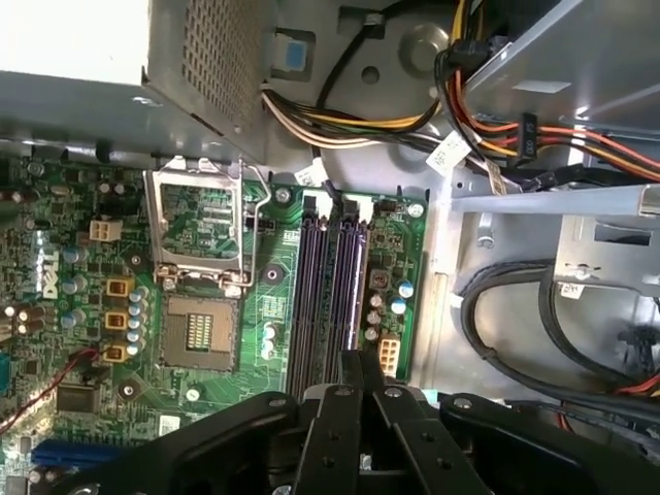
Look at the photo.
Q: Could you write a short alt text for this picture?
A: A black gripper reaches over a green motherboard inside an open computer case.
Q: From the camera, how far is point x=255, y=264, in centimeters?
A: About 21.5cm.
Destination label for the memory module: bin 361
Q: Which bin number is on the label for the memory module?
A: Bin 361
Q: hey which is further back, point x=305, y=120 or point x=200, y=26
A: Point x=305, y=120 sits farther back.
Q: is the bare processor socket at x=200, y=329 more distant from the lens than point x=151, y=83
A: Yes
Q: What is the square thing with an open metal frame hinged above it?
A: It is a CPU socket with its retention frame lifted open.
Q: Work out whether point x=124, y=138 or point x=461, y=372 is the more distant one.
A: I'd go with point x=461, y=372.
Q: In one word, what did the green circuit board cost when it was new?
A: Unknown
